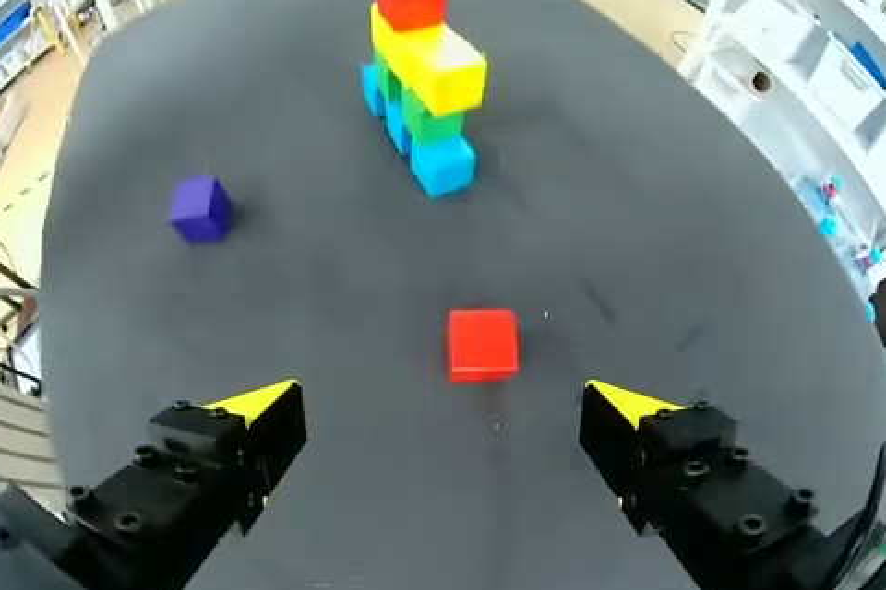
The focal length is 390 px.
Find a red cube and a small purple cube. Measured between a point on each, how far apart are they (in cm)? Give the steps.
Red cube: pixel (484, 336), depth ≈ 17.5 cm
Small purple cube: pixel (200, 212), depth ≈ 19.4 cm
Gap across the image ≈ 17.5 cm
Depth gap = 19.4 - 17.5 = 1.9 cm
Total distance = sqrt(gap across the image^2 + depth gap^2) = sqrt(17.5^2 + 1.9^2) = 17.6 cm
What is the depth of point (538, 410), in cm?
18.8
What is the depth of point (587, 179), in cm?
26.6
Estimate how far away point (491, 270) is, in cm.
22.6
